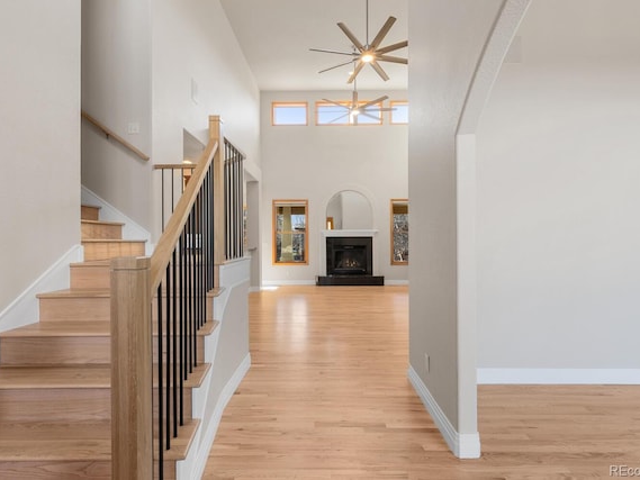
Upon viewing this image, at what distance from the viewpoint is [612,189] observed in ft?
10.4

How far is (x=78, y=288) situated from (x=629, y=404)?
414cm

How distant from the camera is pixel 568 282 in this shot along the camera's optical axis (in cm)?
318

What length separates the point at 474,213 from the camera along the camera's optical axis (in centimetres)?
215

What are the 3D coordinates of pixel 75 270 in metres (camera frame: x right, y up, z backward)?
(-1.83, -0.23, -2.88)

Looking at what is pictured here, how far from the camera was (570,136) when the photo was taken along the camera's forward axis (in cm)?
319

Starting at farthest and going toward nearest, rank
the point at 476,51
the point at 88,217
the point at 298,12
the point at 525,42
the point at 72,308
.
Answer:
the point at 298,12
the point at 88,217
the point at 525,42
the point at 72,308
the point at 476,51

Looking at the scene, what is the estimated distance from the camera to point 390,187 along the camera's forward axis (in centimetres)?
1012

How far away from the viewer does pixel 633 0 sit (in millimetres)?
3121

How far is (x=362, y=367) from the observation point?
141 inches

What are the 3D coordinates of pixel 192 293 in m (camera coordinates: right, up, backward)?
(-0.76, -0.32, -2.30)

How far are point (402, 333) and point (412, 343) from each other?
1600 millimetres

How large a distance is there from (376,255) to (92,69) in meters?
7.47

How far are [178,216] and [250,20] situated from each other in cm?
642

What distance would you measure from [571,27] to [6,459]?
181 inches

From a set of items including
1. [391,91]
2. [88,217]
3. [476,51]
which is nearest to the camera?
[476,51]

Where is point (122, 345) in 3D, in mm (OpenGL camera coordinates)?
(-683, -365, -1325)

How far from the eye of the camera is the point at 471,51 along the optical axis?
1922 millimetres

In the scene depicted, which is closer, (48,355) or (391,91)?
(48,355)

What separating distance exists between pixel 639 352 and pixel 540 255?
1.15 m

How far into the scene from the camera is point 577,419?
254 cm

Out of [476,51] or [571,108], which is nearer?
[476,51]

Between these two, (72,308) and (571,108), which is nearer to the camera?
(72,308)
